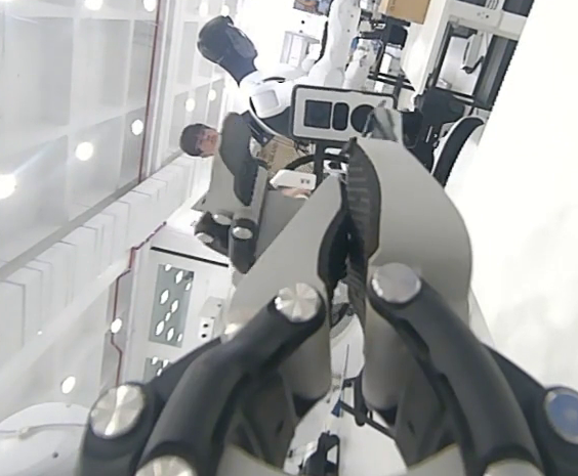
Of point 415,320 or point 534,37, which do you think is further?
point 534,37

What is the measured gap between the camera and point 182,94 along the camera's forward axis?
5918 mm

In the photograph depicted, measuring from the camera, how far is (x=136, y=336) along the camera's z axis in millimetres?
6218

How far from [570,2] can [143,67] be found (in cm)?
568.9

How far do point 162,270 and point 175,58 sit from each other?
2.511 m

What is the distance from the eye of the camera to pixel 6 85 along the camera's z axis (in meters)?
4.130

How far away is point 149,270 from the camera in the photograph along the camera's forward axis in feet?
19.478

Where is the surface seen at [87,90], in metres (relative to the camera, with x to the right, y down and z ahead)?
(-1.923, -1.509, 4.870)

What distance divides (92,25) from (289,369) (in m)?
5.339

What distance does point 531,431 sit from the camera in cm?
6.9

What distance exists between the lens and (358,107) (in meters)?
0.271

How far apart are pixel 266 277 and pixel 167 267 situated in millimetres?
5920

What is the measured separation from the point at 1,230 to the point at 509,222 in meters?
4.941

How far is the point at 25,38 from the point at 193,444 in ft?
15.918

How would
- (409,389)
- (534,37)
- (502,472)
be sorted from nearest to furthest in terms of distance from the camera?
(502,472) < (409,389) < (534,37)

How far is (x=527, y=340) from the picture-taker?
15.33 inches

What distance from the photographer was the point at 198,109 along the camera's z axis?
6.064 metres

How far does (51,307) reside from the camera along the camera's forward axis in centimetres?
515.8

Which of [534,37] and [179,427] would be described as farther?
[534,37]

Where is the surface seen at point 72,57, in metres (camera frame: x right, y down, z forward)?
(-1.952, -1.725, 4.568)

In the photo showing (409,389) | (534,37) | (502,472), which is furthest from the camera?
(534,37)

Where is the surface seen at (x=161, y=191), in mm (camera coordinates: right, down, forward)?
(-1456, -615, 5939)
